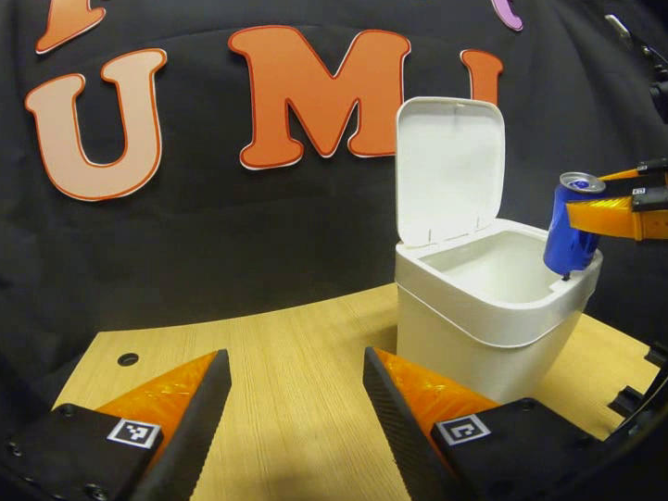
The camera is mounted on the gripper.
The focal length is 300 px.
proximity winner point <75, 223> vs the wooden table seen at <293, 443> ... the wooden table seen at <293, 443>
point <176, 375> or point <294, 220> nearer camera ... point <176, 375>
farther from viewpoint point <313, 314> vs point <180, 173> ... point <313, 314>
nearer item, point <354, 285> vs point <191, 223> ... point <191, 223>
